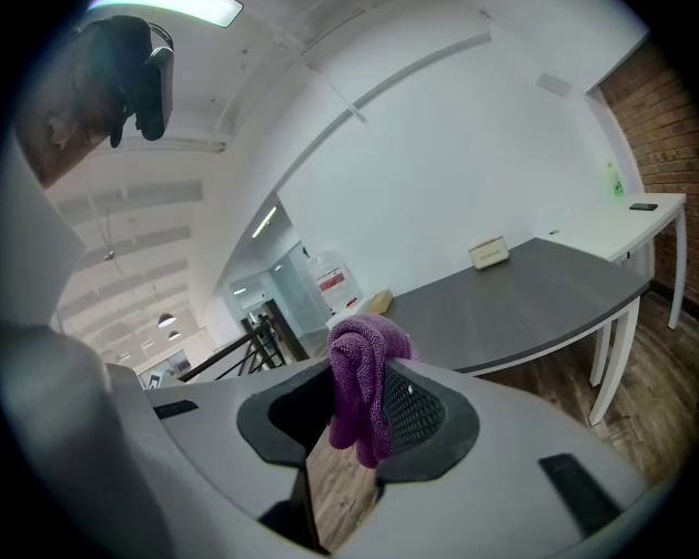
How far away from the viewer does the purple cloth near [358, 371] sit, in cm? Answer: 9.4 cm.
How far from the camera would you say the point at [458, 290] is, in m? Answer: 0.757 m.
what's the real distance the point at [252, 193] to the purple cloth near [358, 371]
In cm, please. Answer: 205.0 cm.
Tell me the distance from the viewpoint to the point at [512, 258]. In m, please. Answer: 0.656 m.
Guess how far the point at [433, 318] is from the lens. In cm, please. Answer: 66.8 cm.
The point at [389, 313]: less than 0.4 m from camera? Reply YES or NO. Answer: NO.
